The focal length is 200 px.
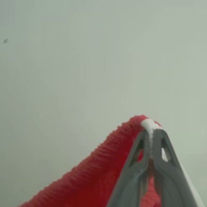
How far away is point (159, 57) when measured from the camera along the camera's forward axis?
420 mm

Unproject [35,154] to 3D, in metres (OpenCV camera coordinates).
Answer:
(-0.145, 0.111, 0.463)

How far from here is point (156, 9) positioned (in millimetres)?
381

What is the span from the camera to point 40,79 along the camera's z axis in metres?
0.397

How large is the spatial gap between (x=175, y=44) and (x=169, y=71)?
58 millimetres

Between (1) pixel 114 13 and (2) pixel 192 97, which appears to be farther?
(2) pixel 192 97

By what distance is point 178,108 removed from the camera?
0.463 meters

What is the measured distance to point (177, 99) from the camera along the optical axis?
454 millimetres

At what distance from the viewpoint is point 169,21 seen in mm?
393

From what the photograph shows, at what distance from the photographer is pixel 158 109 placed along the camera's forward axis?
467 millimetres

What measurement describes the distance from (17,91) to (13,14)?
12.3 cm

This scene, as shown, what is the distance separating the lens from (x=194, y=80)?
44.5 cm

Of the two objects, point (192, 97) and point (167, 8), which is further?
point (192, 97)

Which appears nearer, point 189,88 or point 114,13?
point 114,13

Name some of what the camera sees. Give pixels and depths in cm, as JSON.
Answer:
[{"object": "pale wall", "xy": [89, 55], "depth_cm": 39.7}]

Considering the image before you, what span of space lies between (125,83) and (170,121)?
0.485ft

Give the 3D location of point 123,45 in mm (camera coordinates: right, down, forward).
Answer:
(40, -111, 402)

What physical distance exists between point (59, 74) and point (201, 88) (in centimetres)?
31.6
